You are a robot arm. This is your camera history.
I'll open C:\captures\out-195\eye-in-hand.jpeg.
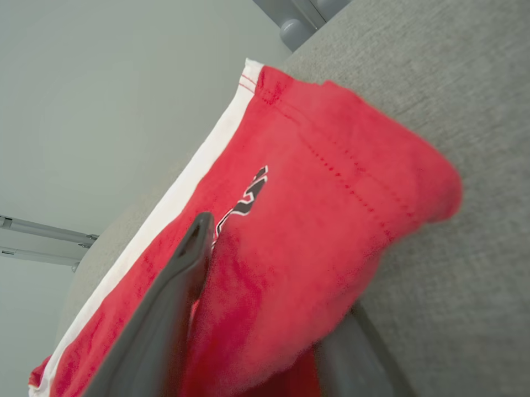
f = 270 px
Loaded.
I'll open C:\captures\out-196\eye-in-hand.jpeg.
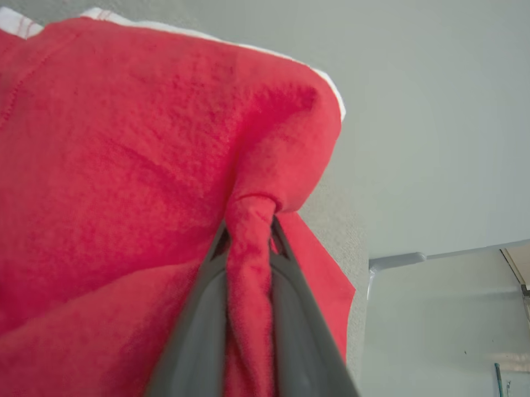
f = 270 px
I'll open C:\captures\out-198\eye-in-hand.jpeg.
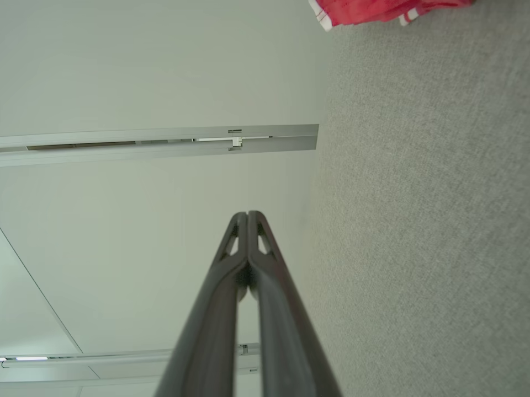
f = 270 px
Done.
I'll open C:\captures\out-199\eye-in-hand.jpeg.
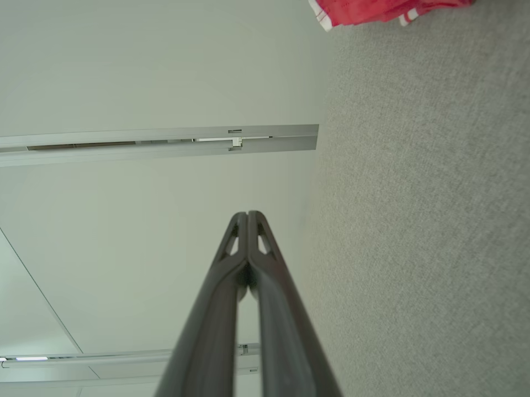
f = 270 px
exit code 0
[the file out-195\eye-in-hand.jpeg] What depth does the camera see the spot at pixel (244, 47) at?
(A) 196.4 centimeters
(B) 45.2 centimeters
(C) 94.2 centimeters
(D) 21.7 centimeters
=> (B) 45.2 centimeters
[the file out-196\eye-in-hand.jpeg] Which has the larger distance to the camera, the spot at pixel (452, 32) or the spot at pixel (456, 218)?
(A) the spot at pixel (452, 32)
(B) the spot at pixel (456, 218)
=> (B) the spot at pixel (456, 218)
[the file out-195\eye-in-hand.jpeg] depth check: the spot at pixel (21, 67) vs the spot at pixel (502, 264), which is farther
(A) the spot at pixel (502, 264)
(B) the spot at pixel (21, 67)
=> (B) the spot at pixel (21, 67)
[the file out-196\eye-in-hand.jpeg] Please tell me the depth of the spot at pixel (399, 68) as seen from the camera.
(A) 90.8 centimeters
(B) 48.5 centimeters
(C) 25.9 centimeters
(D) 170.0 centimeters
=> (B) 48.5 centimeters
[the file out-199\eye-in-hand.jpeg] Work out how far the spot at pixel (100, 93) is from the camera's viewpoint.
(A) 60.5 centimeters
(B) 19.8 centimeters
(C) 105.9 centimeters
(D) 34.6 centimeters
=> (A) 60.5 centimeters
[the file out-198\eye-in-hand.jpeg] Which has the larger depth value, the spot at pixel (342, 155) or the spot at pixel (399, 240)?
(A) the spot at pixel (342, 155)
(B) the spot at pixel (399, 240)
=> (A) the spot at pixel (342, 155)
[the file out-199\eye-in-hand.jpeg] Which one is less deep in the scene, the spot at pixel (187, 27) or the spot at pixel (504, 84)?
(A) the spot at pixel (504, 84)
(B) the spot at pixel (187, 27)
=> (A) the spot at pixel (504, 84)
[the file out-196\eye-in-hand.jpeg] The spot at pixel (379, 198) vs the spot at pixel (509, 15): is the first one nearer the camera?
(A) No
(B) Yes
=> (A) No
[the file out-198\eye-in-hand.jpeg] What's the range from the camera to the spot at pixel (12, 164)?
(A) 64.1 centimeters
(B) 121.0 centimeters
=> (A) 64.1 centimeters
